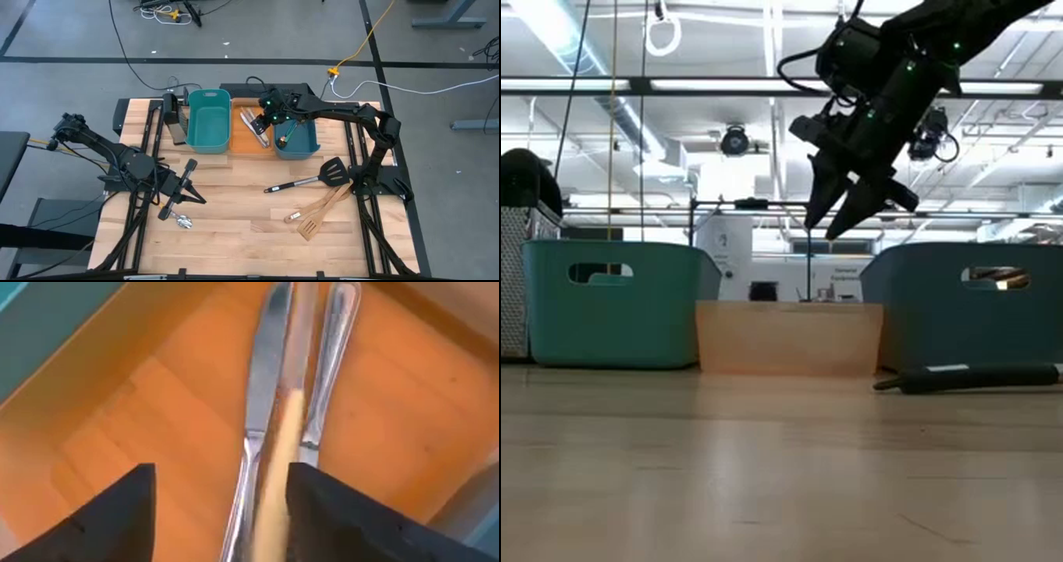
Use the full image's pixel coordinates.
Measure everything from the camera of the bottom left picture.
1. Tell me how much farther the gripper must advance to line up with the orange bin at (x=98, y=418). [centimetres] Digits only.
16.8
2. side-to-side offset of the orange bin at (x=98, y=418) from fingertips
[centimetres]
6.9 to the left
